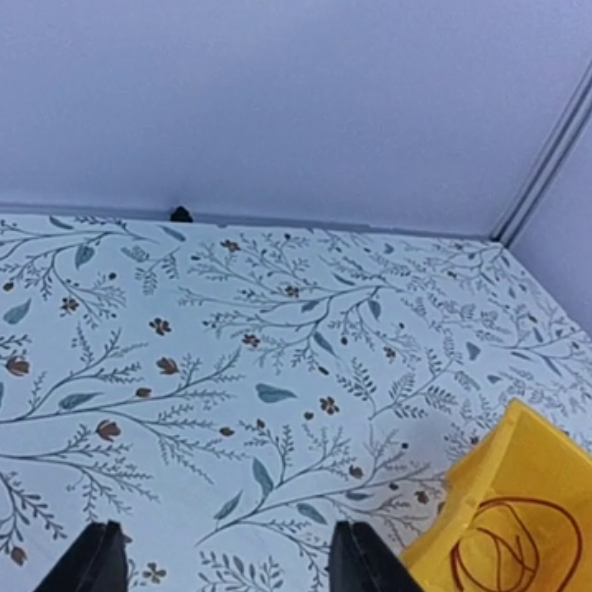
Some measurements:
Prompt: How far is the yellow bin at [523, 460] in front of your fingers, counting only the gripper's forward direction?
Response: ~20.0 centimeters.

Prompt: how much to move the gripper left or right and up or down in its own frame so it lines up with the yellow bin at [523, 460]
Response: Right: 21.8 centimeters; down: 20.0 centimeters.

